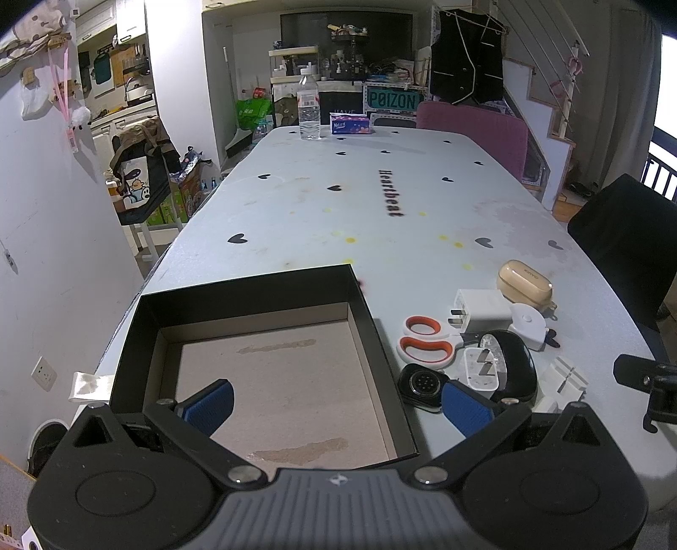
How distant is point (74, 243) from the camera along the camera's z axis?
2.821 ft

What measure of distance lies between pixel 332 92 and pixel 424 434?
2.079 metres

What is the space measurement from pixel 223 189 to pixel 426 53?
181.2 cm

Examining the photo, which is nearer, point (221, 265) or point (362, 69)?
point (221, 265)

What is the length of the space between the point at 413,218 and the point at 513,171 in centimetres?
170.1

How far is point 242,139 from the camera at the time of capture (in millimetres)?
1971

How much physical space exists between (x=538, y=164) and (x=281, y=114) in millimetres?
1864

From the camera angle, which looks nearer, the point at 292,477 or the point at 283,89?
the point at 292,477

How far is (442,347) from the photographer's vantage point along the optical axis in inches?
11.52

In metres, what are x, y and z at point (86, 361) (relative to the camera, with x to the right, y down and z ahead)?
(-0.987, 0.209, 0.939)

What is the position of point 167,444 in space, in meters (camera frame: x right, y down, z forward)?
(-0.046, 0.036, 0.070)

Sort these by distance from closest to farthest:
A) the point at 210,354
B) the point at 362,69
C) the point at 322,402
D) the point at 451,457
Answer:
the point at 451,457
the point at 322,402
the point at 210,354
the point at 362,69

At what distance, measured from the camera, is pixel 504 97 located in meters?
1.484

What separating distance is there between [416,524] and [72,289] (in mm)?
1301

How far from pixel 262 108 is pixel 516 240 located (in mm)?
2179

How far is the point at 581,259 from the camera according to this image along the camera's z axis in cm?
41.9

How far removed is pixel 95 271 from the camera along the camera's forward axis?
0.994 m

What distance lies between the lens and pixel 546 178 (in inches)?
73.25

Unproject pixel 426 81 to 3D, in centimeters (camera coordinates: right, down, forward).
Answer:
(55.1, -140.7, 152.6)

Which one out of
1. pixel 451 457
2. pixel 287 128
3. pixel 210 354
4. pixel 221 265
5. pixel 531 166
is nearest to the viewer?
pixel 451 457

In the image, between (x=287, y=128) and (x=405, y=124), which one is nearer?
(x=287, y=128)

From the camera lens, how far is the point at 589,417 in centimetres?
6.7

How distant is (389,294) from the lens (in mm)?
353
